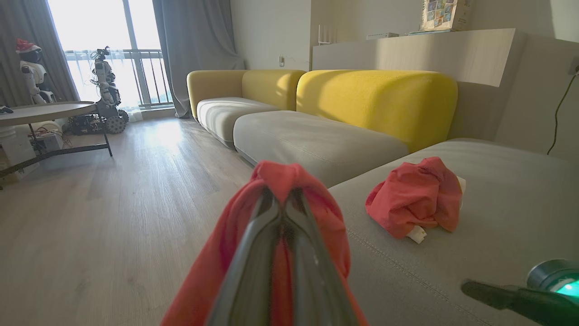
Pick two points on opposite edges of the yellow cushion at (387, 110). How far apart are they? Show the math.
True size ≈ 110.3 cm
Edge pixels: (296, 108), (453, 112)
Size in pixels = √((453 − 296)² + (112 − 108)²) = 157 px
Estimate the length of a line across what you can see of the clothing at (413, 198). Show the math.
True size ≈ 12.7 cm
Edge pixels: (409, 163), (417, 225)
Size in pixels = √((417 − 409)² + (225 − 163)²) = 63 px
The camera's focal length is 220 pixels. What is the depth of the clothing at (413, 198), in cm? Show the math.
Depth = focal length × true size / size in pixels = 220 × 12.7 / 63 = 44.3 cm
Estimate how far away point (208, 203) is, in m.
1.22
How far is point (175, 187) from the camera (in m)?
1.38
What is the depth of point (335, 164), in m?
0.90
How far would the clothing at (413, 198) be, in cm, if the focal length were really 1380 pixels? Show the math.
Depth = focal length × true size / size in pixels = 1380 × 12.7 / 63 = 278.2 cm
